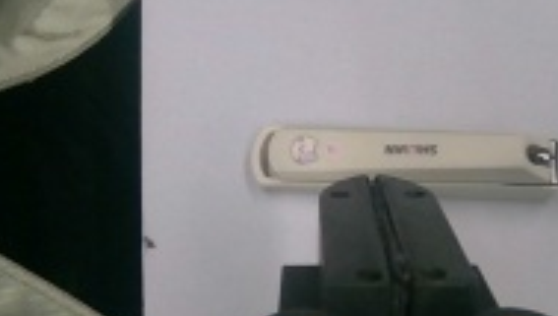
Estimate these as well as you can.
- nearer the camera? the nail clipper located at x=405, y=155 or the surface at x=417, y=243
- the surface at x=417, y=243
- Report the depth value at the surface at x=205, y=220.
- 6.2 inches
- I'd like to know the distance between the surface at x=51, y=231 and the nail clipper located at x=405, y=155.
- 5.3 inches
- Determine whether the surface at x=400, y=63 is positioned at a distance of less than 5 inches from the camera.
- no
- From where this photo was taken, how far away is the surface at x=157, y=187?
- 6.3 inches
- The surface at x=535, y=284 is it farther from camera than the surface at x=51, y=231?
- no
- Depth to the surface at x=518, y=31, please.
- 6.4 inches
